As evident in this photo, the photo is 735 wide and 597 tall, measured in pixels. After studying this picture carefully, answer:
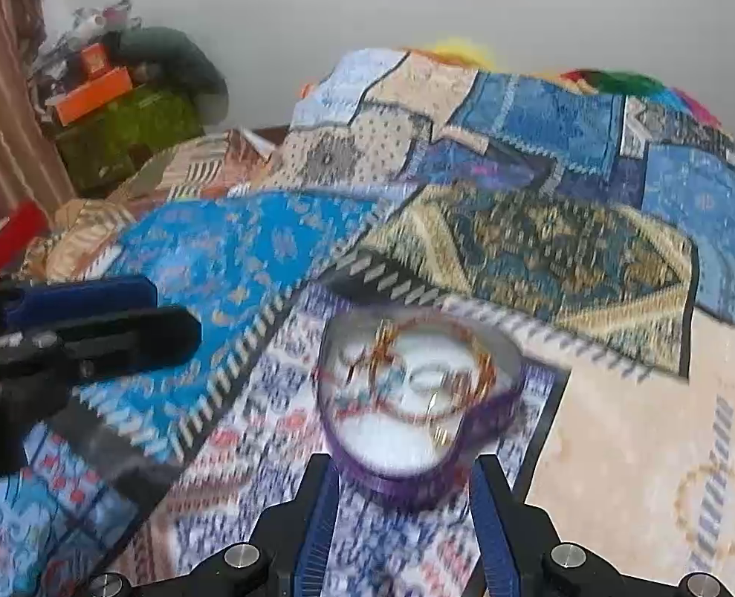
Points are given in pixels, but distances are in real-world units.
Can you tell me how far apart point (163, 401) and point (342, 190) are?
0.234 m

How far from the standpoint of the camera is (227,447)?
0.755ft

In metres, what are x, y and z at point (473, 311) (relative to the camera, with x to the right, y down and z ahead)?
(0.063, 0.007, 0.272)

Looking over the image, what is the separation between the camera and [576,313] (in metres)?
0.269

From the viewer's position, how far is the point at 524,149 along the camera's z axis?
58.8cm

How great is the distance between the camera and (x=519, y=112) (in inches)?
26.09

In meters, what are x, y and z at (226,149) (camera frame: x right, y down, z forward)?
(-0.343, -0.366, 1.044)

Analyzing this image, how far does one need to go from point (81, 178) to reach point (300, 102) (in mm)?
1312

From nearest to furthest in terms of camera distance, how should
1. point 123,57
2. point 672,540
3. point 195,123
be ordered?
1. point 672,540
2. point 123,57
3. point 195,123

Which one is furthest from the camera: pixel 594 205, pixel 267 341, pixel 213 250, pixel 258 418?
pixel 213 250

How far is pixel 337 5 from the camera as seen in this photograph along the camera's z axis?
1.302 meters

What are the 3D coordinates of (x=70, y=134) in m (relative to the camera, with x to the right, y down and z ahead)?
(-1.094, -0.641, 1.367)

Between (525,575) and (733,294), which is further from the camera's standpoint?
(733,294)

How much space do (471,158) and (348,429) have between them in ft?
1.554

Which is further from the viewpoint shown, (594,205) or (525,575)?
(594,205)

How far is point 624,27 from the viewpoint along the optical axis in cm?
103.8

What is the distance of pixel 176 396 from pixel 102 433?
1.99 inches

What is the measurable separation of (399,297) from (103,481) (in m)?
0.209

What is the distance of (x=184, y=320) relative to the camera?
11.2cm

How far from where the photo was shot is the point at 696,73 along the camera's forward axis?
102.1cm

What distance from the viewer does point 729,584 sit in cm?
13.0

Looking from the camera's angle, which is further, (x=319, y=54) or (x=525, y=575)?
(x=319, y=54)
